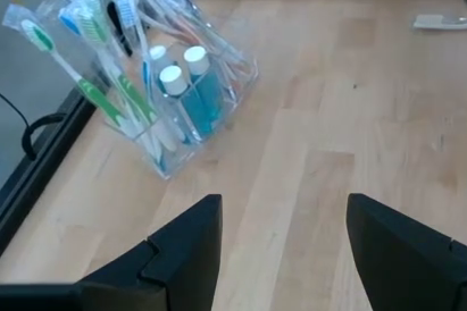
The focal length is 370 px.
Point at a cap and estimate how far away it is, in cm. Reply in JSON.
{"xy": [196, 53], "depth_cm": 36.8}
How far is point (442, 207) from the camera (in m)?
0.32
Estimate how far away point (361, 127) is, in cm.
39.1
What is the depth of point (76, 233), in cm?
39.2
